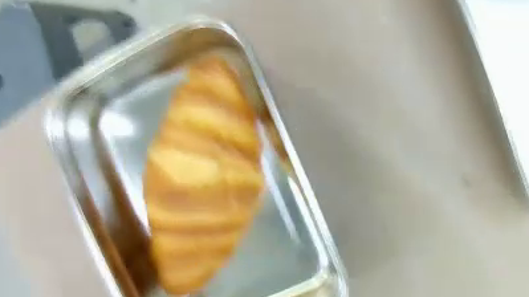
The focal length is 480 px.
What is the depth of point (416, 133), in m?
0.294
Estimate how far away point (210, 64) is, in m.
0.259
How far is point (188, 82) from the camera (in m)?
0.258
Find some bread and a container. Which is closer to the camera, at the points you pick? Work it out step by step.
Bread: at (200, 175), depth ≈ 25.5 cm
Container: at (320, 244), depth ≈ 30.8 cm
Comparison: 25.5 < 30.8
Answer: bread
